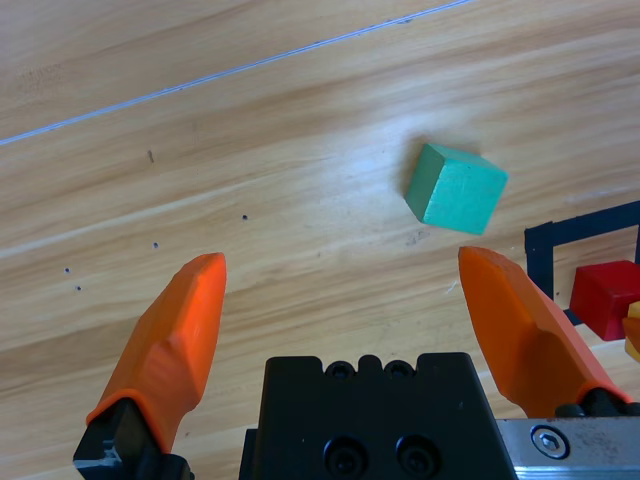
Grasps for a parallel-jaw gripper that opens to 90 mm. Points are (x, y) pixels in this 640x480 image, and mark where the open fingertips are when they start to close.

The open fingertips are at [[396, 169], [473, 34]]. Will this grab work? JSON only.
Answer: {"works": false, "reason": "slips"}

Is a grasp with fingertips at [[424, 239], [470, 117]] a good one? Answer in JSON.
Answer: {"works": true}

